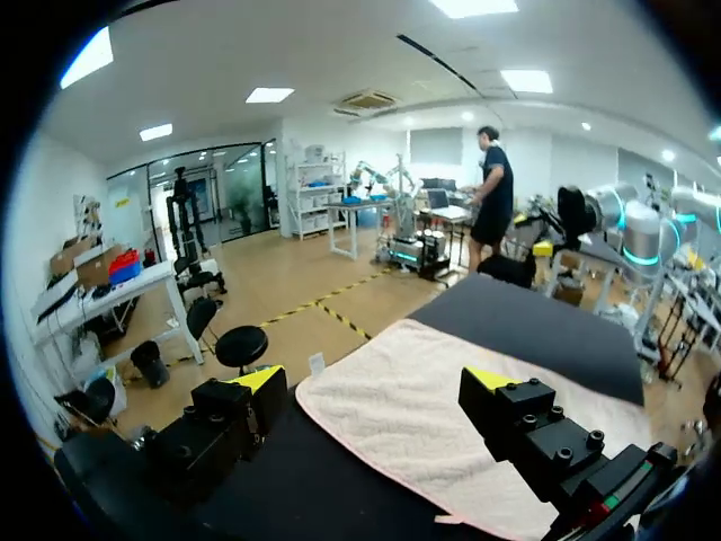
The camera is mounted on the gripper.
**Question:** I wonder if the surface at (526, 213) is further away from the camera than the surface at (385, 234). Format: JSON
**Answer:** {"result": false}

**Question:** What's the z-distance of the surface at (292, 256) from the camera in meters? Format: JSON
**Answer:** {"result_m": 3.13}

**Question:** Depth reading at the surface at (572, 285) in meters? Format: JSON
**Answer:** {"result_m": 1.55}

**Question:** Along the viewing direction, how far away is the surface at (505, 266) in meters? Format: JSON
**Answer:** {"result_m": 1.70}

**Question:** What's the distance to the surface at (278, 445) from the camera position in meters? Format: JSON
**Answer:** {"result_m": 0.27}

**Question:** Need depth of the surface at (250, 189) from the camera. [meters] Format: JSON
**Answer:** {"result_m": 3.88}

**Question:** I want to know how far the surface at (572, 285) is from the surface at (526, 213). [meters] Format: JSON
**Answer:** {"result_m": 1.87}

